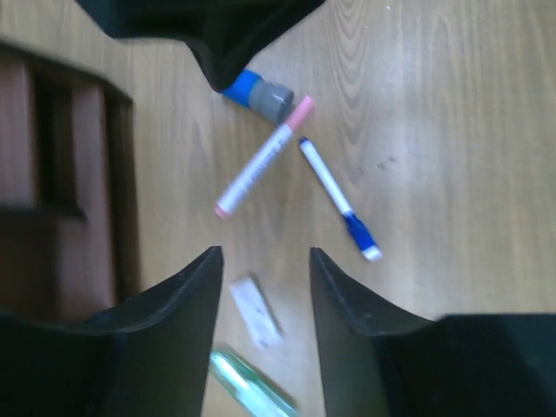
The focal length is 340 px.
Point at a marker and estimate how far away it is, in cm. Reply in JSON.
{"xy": [238, 190], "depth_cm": 28.2}
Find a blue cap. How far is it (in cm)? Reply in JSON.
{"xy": [240, 91], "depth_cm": 27.0}
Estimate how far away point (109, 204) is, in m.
0.26
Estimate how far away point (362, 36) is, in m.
0.29
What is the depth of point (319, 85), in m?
0.29
